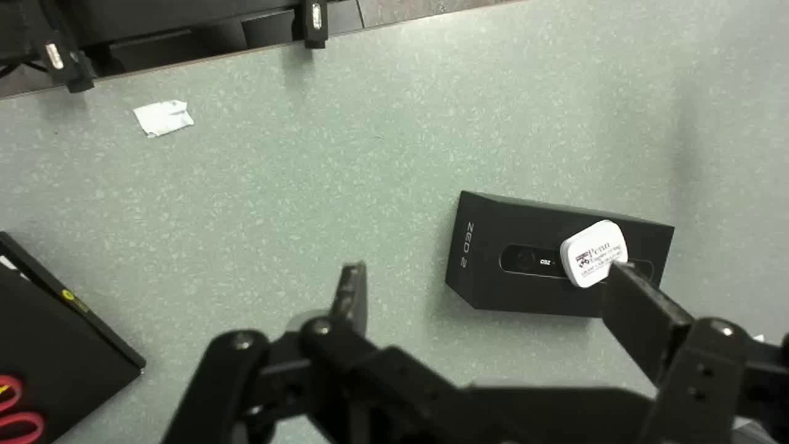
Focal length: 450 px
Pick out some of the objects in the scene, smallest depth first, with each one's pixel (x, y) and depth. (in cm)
- black box: [67, 362]; 37.5 cm
- white paper scrap: [156, 119]; 38.2 cm
- black ZED 2 box: [504, 253]; 42.9 cm

